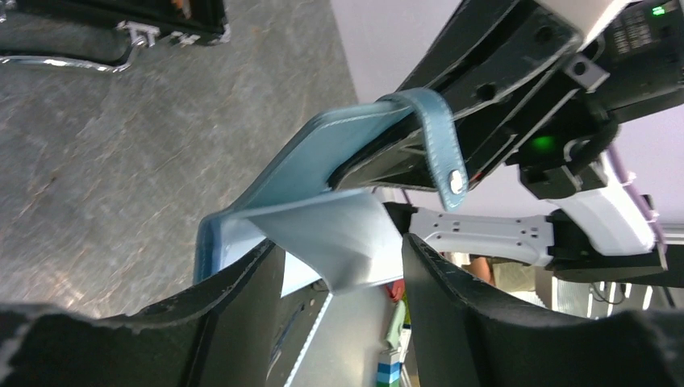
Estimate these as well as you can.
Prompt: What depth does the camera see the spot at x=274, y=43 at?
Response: ~49.0cm.

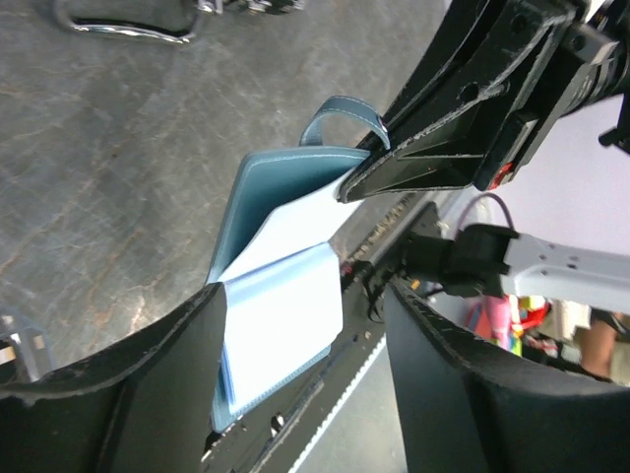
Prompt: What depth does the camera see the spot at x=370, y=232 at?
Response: ~54.7cm.

